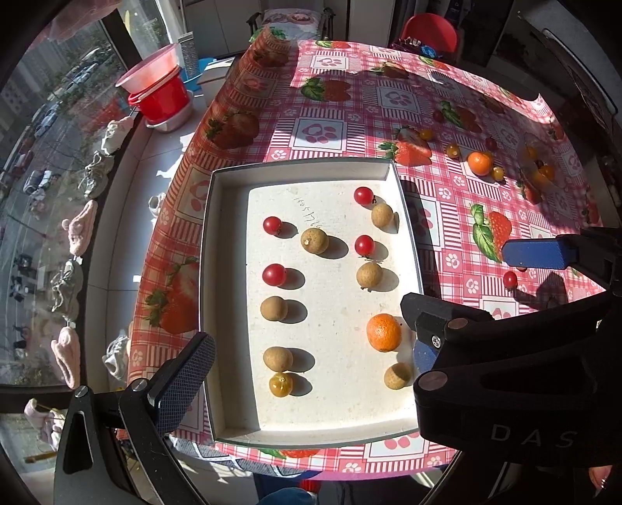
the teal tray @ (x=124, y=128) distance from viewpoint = no teal tray visible
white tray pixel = (x=205, y=272)
